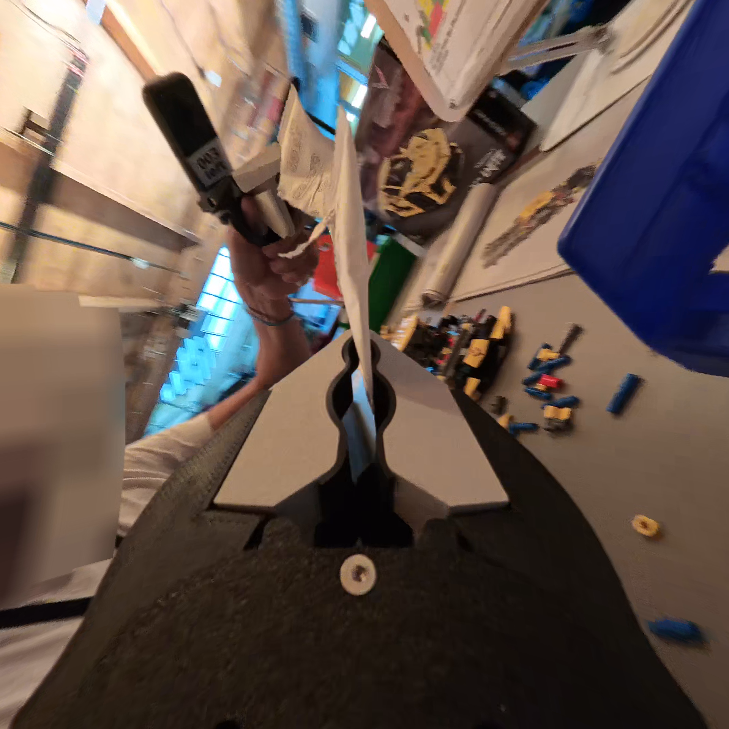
Question: pixel (695, 316) further than 0.1 feet from cam
True or false?
Answer: True

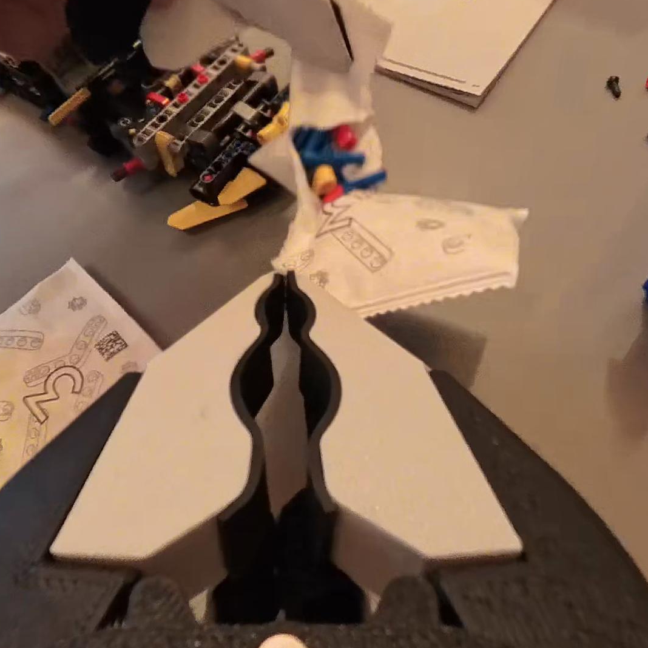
Question: pixel (519, 3) further than 0.69 feet from cam
True or false?
Answer: True

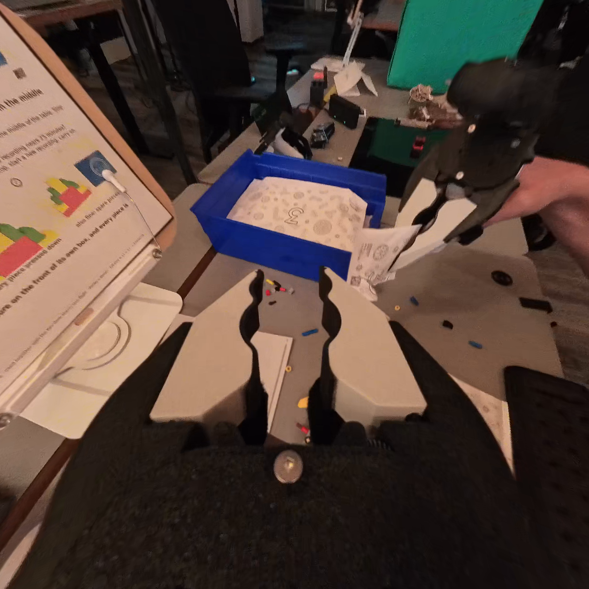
Question: pixel (512, 91) further than 1 foot from cam
True or false?
Answer: False

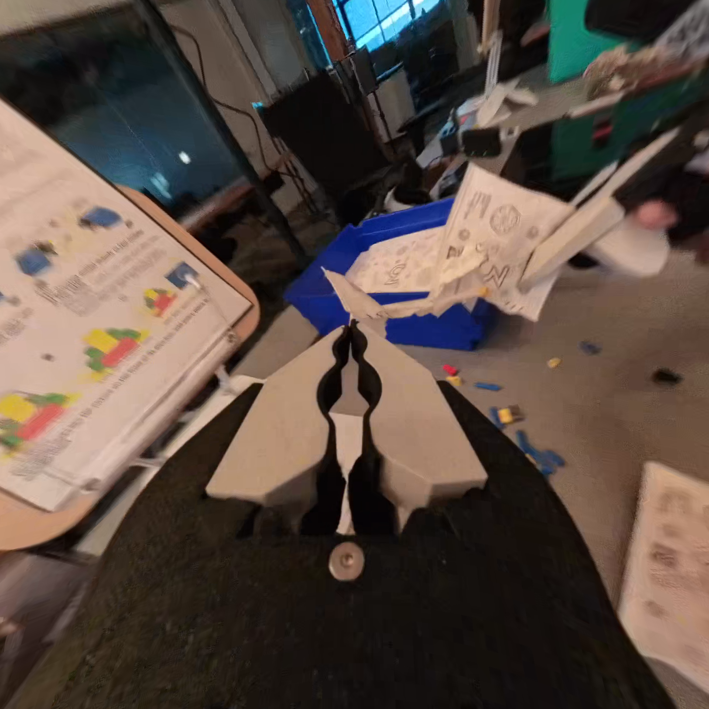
Question: pixel (100, 281) further than 0.8 feet from cam
True or false?
Answer: True

